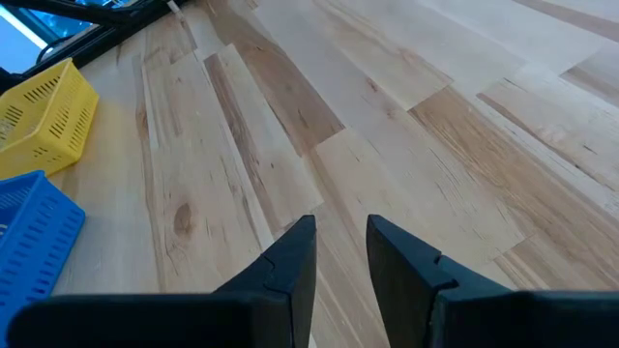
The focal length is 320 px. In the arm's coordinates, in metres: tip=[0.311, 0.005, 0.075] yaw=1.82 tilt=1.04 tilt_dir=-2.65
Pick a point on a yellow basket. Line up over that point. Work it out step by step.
Yellow basket: pixel (48, 105)
Going straight down, the gripper lands at: (392, 295)
Error right in the picture ≈ -0.338 m
Error up in the picture ≈ 0.218 m
Picture right, in the arm's axes = (cos(yaw), sin(yaw)) = (cos(1.82), sin(1.82)) = (-0.247, 0.969)
Picture up, in the arm's axes = (-sin(yaw), cos(yaw)) = (-0.969, -0.247)
Move = error right × picture right + error up × picture up = -0.338 × (-0.247, 0.969) + 0.218 × (-0.969, -0.247) = (-0.128, -0.381) m
Target = tip + move = (0.311, 0.005) + (-0.128, -0.381) = (0.183, -0.376) m
Distance to move = √((-0.128)² + (-0.381)²) = 0.402 m
Lined up before the move (within 0.02 m)? 0.402 ≥ 0.02, so no
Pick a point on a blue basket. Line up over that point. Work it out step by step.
Blue basket: pixel (42, 217)
Going straight down, the gripper lands at: (392, 295)
Error right in the picture ≈ -0.274 m
Error up in the picture ≈ 0.076 m
Picture right, in the arm's axes = (cos(yaw), sin(yaw)) = (cos(1.82), sin(1.82)) = (-0.247, 0.969)
Picture up, in the arm's axes = (-sin(yaw), cos(yaw)) = (-0.969, -0.247)
Move = error right × picture right + error up × picture up = -0.274 × (-0.247, 0.969) + 0.076 × (-0.969, -0.247) = (-0.006, -0.284) m
Target = tip + move = (0.311, 0.005) + (-0.006, -0.284) = (0.305, -0.279) m
Distance to move = √((-0.006)² + (-0.284)²) = 0.284 m
Lined up before the move (within 0.02 m)? 0.284 ≥ 0.02, so no
